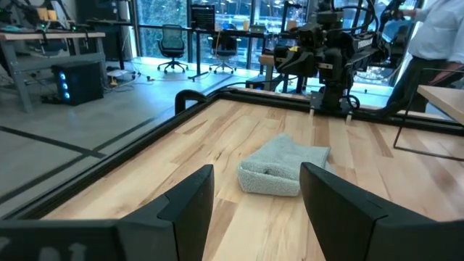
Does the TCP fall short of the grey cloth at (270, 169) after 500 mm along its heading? No
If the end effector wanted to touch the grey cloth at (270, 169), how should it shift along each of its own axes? The hand-frame displacement from the fingertips to the grey cloth at (270, 169) is 4.5 cm to the right, 12.4 cm down and 23.1 cm forward.
